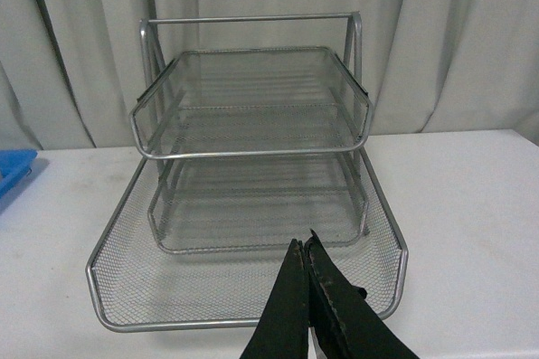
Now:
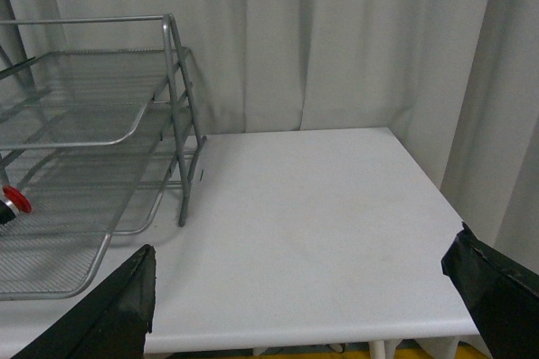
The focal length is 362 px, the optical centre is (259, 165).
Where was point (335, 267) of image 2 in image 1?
hidden
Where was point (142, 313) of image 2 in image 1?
on the gripper
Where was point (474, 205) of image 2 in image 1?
hidden
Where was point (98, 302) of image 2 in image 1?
on the gripper
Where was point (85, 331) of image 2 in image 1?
on the gripper
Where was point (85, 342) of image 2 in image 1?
on the gripper
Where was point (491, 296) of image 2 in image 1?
on the gripper
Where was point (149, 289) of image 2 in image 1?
on the gripper
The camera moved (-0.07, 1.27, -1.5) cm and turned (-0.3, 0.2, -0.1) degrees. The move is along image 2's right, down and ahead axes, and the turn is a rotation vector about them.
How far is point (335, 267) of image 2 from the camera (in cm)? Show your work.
Same point in image 1: hidden, so can't triangulate
Depth ≈ 44.3 cm
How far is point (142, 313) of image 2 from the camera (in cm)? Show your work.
Same point in image 1: it moves with the camera, so can't triangulate
Depth ≈ 8.9 cm
